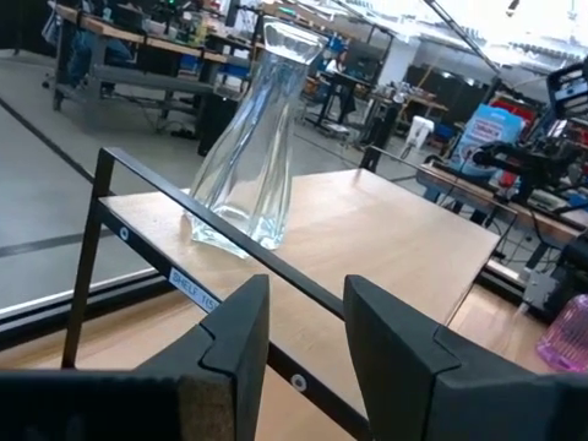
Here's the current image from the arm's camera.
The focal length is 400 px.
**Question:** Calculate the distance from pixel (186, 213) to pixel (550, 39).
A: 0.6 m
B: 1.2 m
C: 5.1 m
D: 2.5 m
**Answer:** C: 5.1 m

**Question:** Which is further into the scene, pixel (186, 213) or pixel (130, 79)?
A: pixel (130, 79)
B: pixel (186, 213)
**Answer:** A: pixel (130, 79)

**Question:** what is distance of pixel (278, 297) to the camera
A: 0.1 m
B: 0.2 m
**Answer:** B: 0.2 m

